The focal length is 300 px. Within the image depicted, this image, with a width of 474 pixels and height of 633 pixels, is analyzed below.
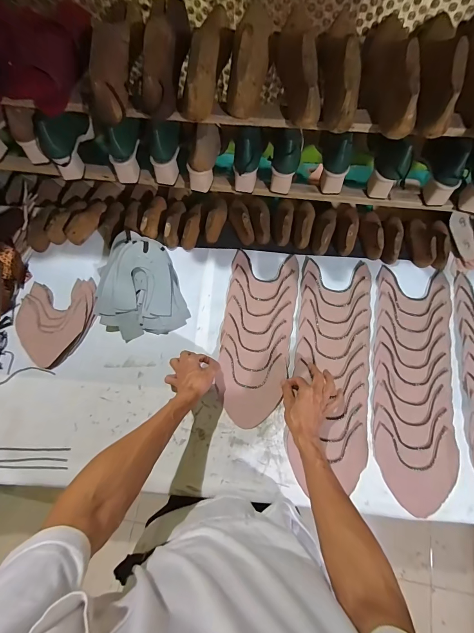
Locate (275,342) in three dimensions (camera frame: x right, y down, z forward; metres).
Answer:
(0.093, 0.063, 0.719)

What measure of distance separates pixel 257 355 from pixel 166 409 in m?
0.273

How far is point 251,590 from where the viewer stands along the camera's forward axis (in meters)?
0.294

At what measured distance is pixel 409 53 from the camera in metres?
0.454

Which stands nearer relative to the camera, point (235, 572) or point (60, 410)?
point (235, 572)

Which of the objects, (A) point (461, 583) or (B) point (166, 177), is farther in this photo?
(A) point (461, 583)

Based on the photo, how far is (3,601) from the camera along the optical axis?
0.225 m

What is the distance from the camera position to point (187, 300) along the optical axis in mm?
759

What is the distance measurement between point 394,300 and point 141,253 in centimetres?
61.7

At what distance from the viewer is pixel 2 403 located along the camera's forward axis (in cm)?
70.1

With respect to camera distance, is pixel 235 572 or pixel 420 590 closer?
pixel 235 572

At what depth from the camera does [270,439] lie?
0.657 metres

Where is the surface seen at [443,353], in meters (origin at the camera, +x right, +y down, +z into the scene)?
(0.472, 0.084, 0.693)

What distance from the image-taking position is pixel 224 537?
397 mm

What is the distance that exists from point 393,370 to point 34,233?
956 mm

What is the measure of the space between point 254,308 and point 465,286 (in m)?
0.521

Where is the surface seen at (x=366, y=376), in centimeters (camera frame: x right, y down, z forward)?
(29.3, 13.6, 68.7)

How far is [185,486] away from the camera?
625 mm

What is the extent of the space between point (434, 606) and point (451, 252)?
4.486 ft

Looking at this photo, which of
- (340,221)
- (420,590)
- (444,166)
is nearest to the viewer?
(444,166)

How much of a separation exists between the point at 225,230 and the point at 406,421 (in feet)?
2.056

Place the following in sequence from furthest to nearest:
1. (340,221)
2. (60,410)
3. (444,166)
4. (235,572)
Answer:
(340,221) > (60,410) > (444,166) > (235,572)

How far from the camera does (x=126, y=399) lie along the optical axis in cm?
69.4
